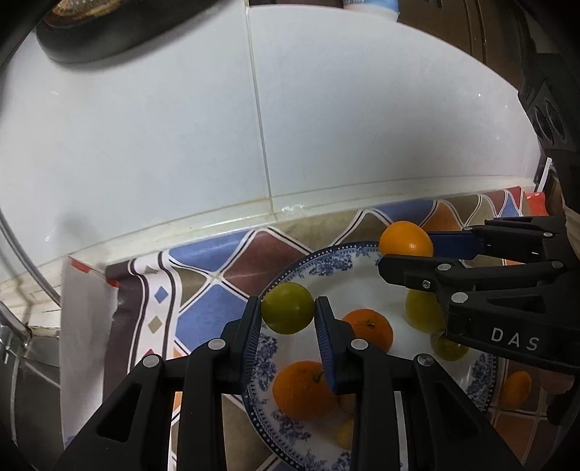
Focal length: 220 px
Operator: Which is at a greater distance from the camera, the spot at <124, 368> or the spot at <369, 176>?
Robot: The spot at <369, 176> is further away.
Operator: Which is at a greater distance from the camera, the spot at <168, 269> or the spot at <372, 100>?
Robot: The spot at <168, 269> is further away.
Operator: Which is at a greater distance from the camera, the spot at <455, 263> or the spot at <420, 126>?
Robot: The spot at <420, 126> is further away.
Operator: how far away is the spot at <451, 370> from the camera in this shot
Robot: That's 11.8 cm.
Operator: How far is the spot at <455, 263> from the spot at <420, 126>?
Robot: Just about 18.8 cm.
